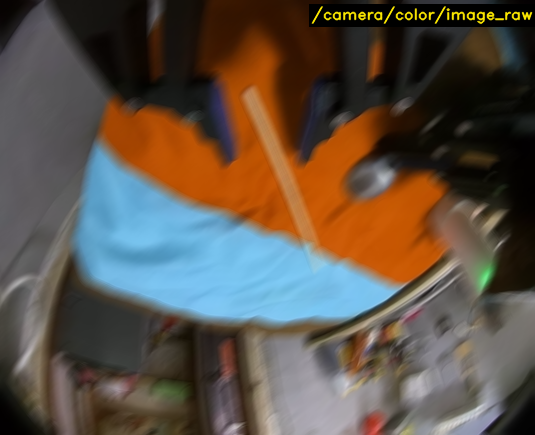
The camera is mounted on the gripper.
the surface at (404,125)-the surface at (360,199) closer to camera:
the surface at (404,125)
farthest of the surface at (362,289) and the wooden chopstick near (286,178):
the surface at (362,289)
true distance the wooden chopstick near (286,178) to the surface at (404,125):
4in
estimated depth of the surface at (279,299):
9in
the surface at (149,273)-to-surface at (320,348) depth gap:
22in
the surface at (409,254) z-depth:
10in
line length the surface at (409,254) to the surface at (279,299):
8in
